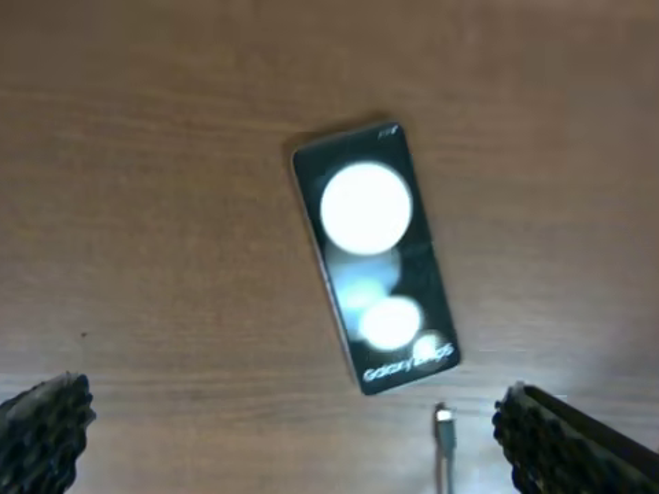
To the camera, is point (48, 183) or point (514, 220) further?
point (514, 220)

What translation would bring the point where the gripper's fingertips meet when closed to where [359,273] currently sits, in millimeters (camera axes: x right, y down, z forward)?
(24, -17, 184)

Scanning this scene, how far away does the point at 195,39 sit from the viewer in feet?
0.846

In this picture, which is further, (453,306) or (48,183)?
(453,306)

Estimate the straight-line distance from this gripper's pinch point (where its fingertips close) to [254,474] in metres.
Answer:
0.235

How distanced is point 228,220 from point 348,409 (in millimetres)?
147

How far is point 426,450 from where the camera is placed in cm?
30.8

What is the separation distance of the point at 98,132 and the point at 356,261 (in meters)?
0.173

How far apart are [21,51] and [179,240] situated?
0.141 meters

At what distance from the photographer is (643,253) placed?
31.2 centimetres

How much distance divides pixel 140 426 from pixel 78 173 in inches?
6.44

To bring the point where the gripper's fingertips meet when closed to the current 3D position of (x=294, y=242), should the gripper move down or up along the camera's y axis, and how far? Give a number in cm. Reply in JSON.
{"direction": "up", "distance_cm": 3.7}

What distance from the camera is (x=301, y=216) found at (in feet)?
0.913

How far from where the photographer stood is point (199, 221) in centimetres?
27.0

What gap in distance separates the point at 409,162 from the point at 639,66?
0.166m

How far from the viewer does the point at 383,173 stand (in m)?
0.272

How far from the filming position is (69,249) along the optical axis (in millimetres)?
261

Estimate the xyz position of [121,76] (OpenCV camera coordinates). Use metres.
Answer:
(-0.123, -0.101, 0.254)

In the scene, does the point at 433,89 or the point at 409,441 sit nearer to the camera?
the point at 433,89

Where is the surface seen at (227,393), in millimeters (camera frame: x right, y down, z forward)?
(-67, 95, 285)

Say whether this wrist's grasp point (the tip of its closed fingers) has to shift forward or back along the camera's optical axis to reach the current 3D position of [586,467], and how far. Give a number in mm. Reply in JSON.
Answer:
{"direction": "back", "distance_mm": 20}

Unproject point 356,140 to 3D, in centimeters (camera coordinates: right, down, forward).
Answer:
(1.6, -6.4, 26.9)

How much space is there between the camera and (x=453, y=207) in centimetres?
29.1

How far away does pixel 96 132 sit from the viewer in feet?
0.840

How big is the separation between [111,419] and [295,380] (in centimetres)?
12.1
